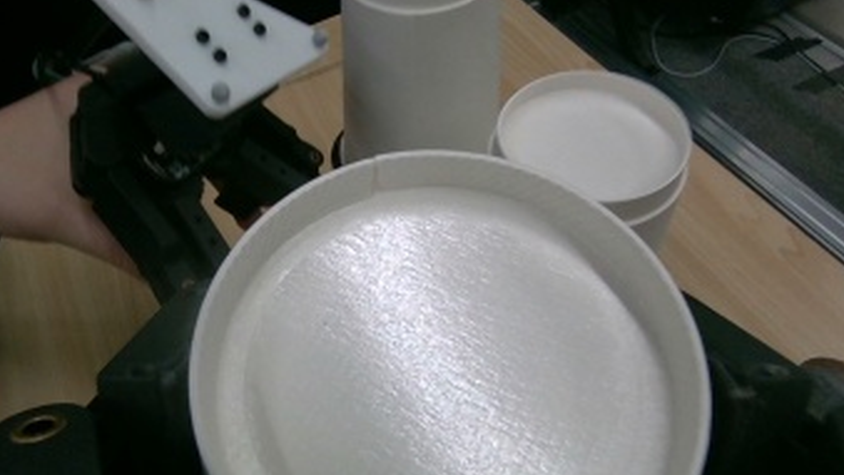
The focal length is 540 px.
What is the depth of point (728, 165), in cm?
122.6
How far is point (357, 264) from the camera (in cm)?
8.6
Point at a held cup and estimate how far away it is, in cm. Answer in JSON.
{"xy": [449, 394], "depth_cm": 7.6}
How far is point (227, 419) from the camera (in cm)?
7.4
